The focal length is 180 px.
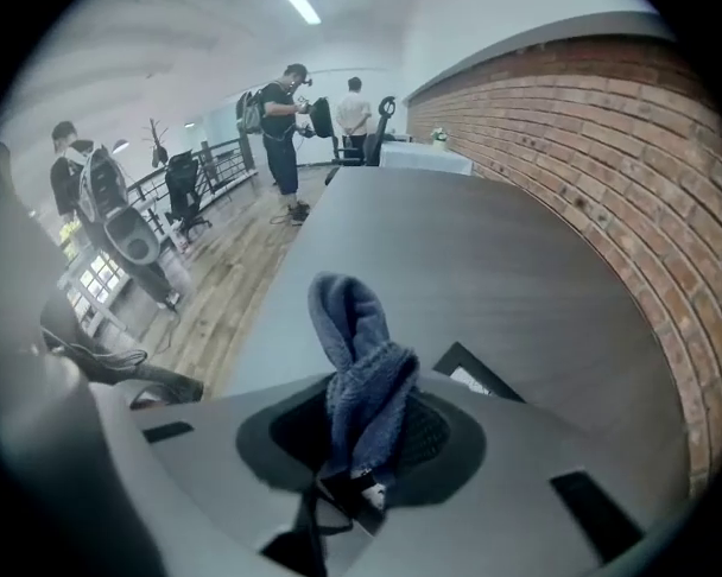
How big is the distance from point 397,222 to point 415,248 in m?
0.084

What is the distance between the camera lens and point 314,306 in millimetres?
103

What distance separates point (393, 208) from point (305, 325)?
303 mm

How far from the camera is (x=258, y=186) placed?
3010 millimetres

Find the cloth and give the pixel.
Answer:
(363, 371)

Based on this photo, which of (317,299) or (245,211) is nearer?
(317,299)

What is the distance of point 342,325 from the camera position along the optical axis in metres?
0.100

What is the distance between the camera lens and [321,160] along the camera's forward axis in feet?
11.672

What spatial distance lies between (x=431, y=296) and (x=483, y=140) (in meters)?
1.258

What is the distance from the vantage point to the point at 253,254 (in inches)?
60.69

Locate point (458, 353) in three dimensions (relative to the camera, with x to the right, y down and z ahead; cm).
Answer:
(8.9, 5.9, 14.6)

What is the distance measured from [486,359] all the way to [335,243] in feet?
0.814

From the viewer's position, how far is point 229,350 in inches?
36.20

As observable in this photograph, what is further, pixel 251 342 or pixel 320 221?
pixel 320 221

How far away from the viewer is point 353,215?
13.22 inches

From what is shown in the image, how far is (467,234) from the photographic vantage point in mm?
292

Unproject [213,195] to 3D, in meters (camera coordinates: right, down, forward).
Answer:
(-2.843, -1.783, 2.628)

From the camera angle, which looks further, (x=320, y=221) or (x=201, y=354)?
(x=201, y=354)
